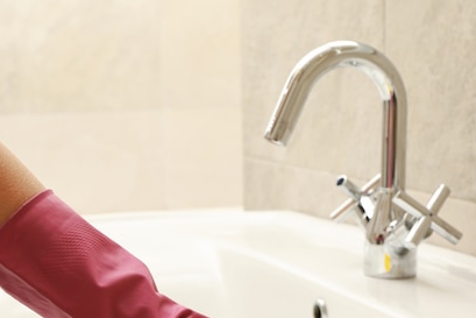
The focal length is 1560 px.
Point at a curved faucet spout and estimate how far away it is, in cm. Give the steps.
Location: (379, 79)
Edge pixels: (293, 68), (405, 133)
Apparent span = sqrt((405 - 293)**2 + (133 - 68)**2) = 129 px
Physical span ~ 11.5 cm
Depth = focal length * physical span / apparent span = 1560 * 11.5 / 129 = 139.1 cm
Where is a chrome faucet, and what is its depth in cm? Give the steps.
Location: (384, 188)
Edge pixels: (321, 46), (414, 274)
Apparent span = sqrt((414 - 321)**2 + (274 - 46)**2) = 246 px
Physical span ~ 22.2 cm
Depth = focal length * physical span / apparent span = 1560 * 22.2 / 246 = 140.8 cm
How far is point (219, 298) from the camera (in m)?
1.58
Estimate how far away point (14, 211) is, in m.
1.08
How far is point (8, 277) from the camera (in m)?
1.08
